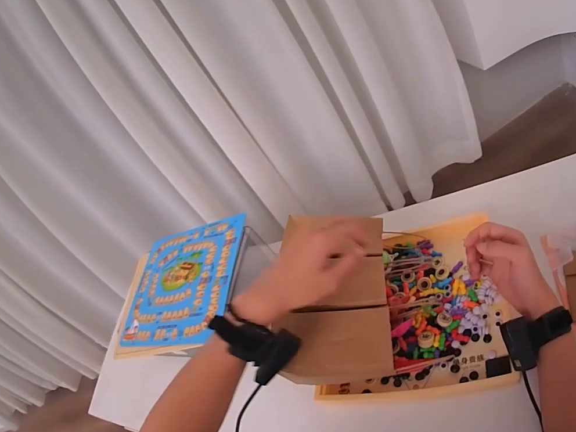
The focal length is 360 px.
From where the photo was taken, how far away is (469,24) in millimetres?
974

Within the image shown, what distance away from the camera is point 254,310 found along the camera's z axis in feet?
1.210

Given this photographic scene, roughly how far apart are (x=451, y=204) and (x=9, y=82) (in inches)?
47.25

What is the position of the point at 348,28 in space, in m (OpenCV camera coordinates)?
(0.153, -0.489, 0.831)

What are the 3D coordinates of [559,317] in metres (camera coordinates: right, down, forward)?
(0.325, 0.132, 0.329)

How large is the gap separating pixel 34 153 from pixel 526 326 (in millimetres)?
1266

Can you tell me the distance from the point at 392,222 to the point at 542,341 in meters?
0.366

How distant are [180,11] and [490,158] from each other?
1.613 m

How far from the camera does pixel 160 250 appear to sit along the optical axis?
2.645ft

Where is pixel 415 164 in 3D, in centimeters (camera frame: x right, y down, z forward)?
(41.8, -16.5, 111.7)

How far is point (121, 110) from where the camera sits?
0.857 meters

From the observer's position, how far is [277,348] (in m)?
0.383

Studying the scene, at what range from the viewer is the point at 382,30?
0.849m

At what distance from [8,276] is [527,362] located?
1.575 meters

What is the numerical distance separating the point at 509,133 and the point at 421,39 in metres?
1.017

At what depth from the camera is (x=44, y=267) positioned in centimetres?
112.2

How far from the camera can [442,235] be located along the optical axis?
585 millimetres

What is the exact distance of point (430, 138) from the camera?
1.063m
